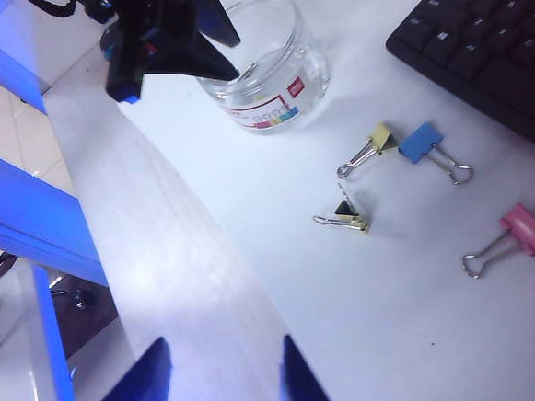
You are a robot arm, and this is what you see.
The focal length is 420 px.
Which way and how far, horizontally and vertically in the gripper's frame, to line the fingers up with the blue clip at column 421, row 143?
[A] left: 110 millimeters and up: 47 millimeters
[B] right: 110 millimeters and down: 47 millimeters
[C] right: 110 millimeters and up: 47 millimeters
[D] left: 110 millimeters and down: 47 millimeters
B

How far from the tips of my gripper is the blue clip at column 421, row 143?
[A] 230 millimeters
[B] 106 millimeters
A

